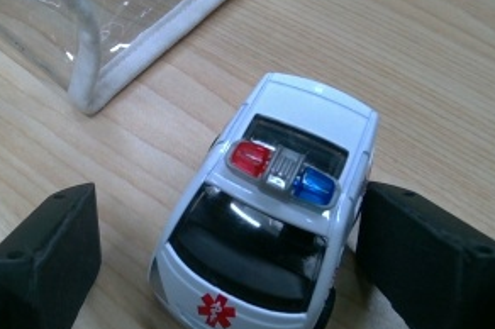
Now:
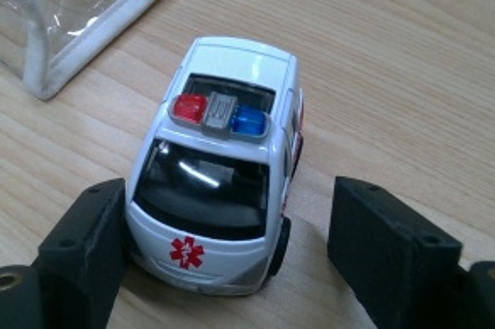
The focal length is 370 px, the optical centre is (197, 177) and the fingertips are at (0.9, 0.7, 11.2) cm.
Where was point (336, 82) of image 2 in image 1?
[403, 120]
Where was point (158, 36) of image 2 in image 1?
[211, 52]
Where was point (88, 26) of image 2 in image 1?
[139, 37]
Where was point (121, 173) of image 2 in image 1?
[167, 205]
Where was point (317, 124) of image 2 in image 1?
[382, 167]
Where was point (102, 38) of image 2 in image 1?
[152, 51]
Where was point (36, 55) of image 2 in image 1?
[86, 68]
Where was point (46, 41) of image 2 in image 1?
[99, 55]
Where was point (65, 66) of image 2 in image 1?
[112, 80]
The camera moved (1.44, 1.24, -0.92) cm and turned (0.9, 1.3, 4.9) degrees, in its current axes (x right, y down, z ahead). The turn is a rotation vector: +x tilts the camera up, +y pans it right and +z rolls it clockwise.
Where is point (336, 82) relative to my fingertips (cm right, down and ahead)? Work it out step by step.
In image 1: (403, 120)
Lens distortion: small
Corrected for the turn = (403, 120) rotated by (-0.9, -1.3, -4.9) degrees = (386, 110)
Parallax in x = 386 - 336 = 50 px
Pixels from centre = 386 - 197 = 189 px
Depth = (focal length * move right - pixels from centre * move ahead) / parallax = (370 * 1.44 - 189 * (-0.92)) / 50 = (532.8 - (-173.88)) / 50 = 706.68 / 50 = 14.1 cm
Right of the camera = (x - centre x) * depth / focal length = (336 - 197) * 14.1 / 370 = 5.3 cm
Down from the camera = (y - centre y) * depth / focal length = (82 - 177) * 14.1 / 370 = -3.6 cm
Offset = (right, down, depth) - fingertips = (5.3, -3.6, 14.1) - (0.9, 0.7, 11.2) = (4.4, -4.3, 2.9) cm
Would closing now pinch that exact spot? no
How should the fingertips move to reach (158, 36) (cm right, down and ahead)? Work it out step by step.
In image 1: (211, 52)
Lens distortion: small
Corrected for the turn = (211, 52) rotated by (-0.9, -1.3, -4.9) degrees = (192, 58)
Parallax in x = 192 - 158 = 34 px
Pixels from centre = 192 - 197 = -5 px
Depth = (focal length * move right - pixels from centre * move ahead) / parallax = (370 * 1.44 - (-5) * (-0.92)) / 34 = (532.8 - 4.6) / 34 = 528.2 / 34 = 15.5 cm
Right of the camera = (x - centre x) * depth / focal length = (158 - 197) * 15.5 / 370 = -1.6 cm
Down from the camera = (y - centre y) * depth / focal length = (36 - 177) * 15.5 / 370 = -5.9 cm
Offset = (right, down, depth) - fingertips = (-1.6, -5.9, 15.5) - (0.9, 0.7, 11.2) = (-2.5, -6.6, 4.3) cm
Would closing now pinch that exact spot? no
